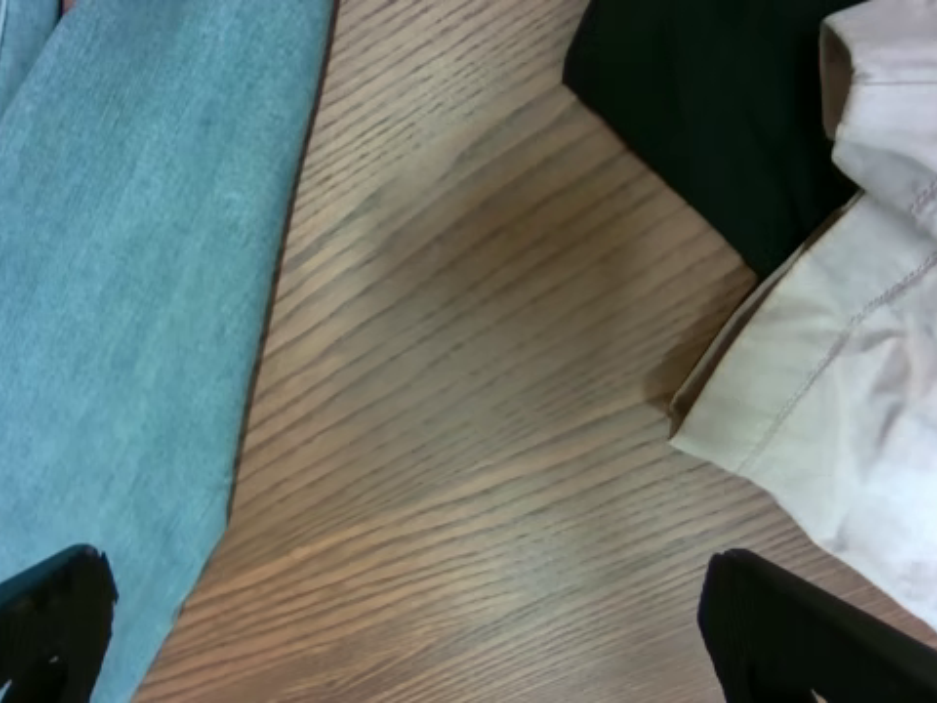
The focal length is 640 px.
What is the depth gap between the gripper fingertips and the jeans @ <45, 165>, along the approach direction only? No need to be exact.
18 centimeters forward.
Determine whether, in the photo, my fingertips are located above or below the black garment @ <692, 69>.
The fingertips appear below the black garment @ <692, 69> in the photo.
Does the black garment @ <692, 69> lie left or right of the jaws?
Right, I think.
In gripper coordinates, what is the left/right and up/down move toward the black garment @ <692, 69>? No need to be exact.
You'd move 9 centimeters right and 7 centimeters up.
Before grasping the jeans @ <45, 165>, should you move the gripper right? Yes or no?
no
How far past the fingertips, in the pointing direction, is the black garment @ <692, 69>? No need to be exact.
Still 15 centimeters.
